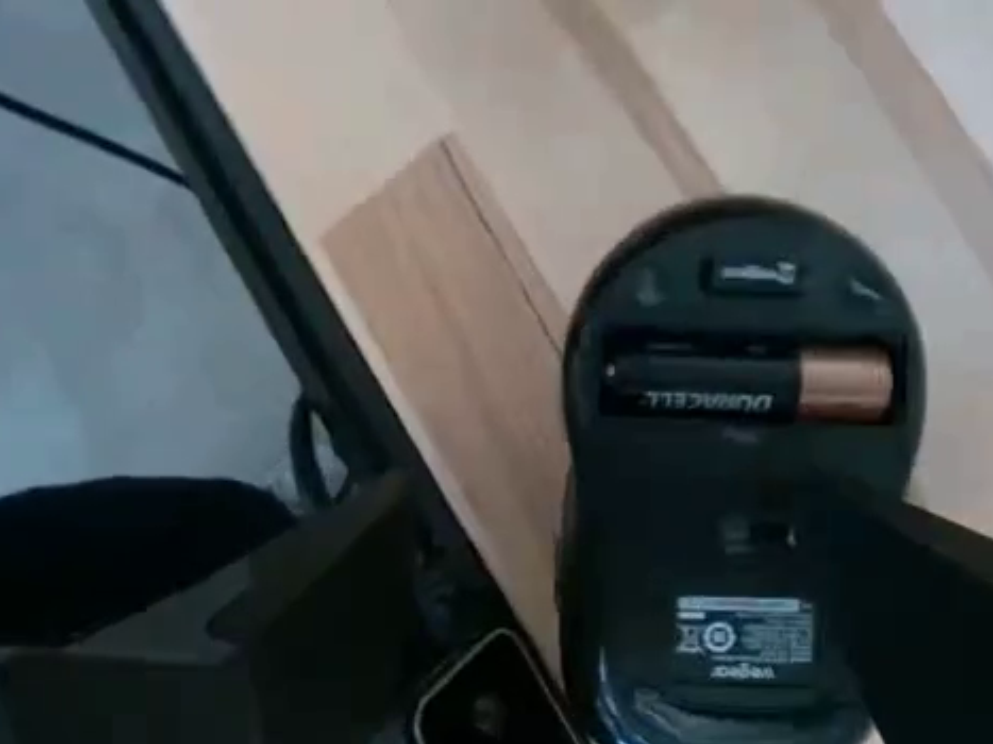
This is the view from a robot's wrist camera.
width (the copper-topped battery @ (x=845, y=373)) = 1.4 cm.
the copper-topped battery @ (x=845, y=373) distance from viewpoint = 10.3 cm.
